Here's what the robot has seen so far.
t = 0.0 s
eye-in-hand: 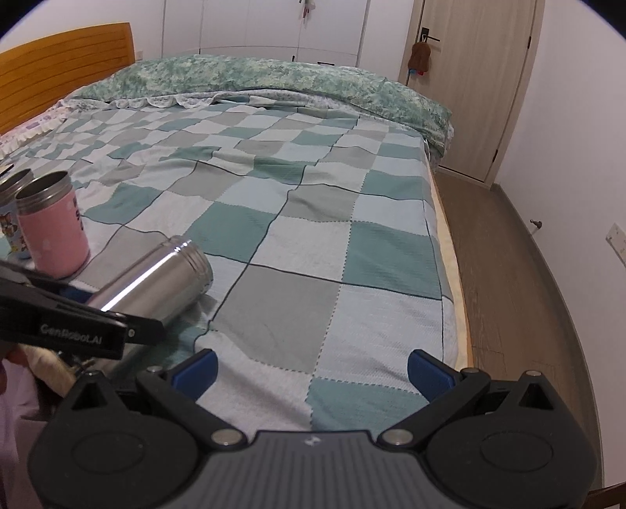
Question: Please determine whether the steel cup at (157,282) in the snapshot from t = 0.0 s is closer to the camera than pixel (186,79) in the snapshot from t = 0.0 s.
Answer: Yes.

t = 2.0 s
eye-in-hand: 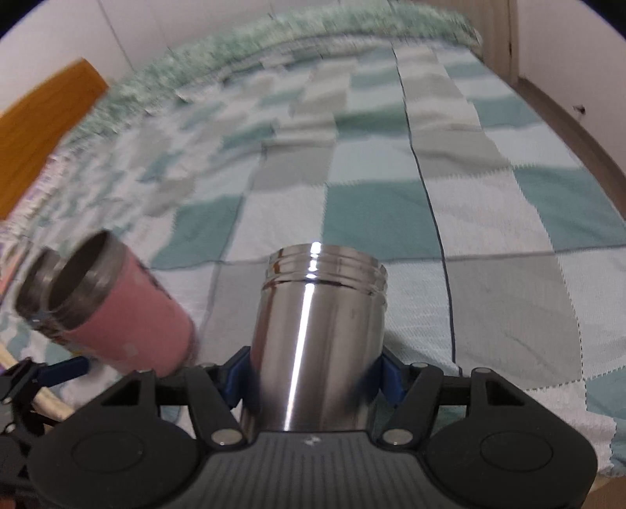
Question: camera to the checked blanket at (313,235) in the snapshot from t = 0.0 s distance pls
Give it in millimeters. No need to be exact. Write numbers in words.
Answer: Three hundred forty-two millimetres.

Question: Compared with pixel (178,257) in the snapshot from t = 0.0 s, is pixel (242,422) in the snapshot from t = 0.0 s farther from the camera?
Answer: No.

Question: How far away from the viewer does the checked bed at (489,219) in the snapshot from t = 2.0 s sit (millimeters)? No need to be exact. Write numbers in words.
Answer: Two hundred sixteen millimetres.

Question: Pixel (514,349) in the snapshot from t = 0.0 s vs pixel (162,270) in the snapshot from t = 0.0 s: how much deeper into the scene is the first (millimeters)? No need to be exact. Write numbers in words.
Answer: Seven hundred three millimetres.

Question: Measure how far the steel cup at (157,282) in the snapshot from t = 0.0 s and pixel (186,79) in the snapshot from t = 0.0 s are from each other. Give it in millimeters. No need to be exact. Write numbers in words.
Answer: One thousand two hundred nineteen millimetres.

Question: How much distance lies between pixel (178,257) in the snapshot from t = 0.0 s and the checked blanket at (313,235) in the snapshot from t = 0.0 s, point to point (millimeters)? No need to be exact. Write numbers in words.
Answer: One hundred sixty-eight millimetres.

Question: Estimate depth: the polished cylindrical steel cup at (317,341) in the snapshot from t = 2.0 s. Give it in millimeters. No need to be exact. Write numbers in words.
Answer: One hundred seven millimetres.

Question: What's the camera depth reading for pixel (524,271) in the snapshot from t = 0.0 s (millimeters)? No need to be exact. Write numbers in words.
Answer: One thousand two hundred fifty-three millimetres.

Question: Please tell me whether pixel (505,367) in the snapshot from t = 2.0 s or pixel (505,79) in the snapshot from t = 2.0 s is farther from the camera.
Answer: Pixel (505,79) in the snapshot from t = 2.0 s.

